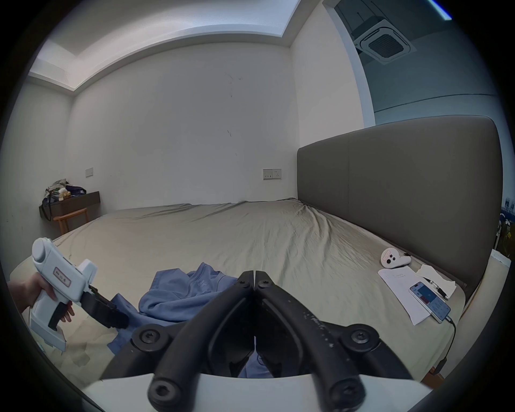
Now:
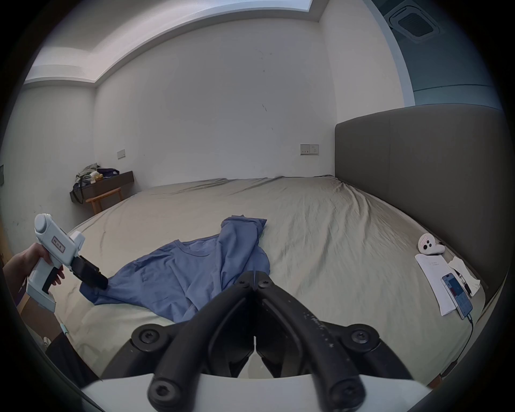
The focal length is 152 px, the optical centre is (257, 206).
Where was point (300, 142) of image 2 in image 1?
[263, 167]
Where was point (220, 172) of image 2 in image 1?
[184, 197]
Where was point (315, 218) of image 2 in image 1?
[274, 243]
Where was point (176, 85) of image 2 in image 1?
[147, 106]
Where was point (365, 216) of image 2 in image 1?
[325, 237]
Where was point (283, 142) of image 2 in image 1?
[247, 167]
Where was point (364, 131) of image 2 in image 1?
[324, 154]
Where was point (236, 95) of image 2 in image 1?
[203, 120]
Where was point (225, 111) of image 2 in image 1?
[191, 135]
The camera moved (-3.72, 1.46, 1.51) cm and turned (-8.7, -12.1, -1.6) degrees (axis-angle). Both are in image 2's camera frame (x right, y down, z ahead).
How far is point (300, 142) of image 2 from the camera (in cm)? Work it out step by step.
Same point in image 1: (263, 167)
Lens distortion: too large to triangulate
Depth ~ 127.7 cm
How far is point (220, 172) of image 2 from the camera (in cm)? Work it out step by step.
Same point in image 1: (184, 197)
Lens distortion: too large to triangulate
Depth ~ 141.5 cm
